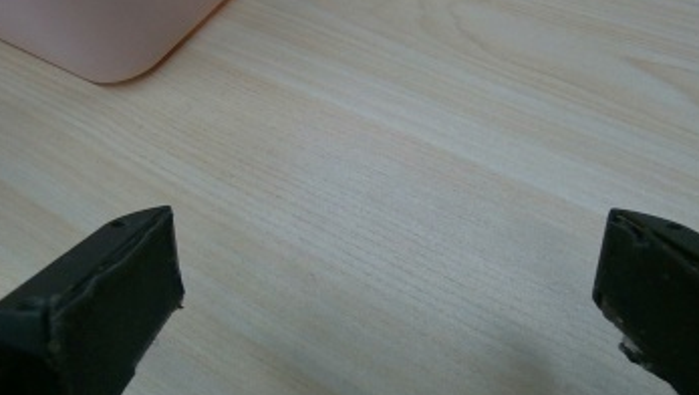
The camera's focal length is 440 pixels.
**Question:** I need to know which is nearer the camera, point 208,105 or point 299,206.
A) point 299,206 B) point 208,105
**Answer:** A

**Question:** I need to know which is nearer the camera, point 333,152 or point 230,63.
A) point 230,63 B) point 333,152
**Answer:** B

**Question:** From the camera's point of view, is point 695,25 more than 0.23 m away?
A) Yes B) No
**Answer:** B

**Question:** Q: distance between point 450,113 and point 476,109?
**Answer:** 0.009 m

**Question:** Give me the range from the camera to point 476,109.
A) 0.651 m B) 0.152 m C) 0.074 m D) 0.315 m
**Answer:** B

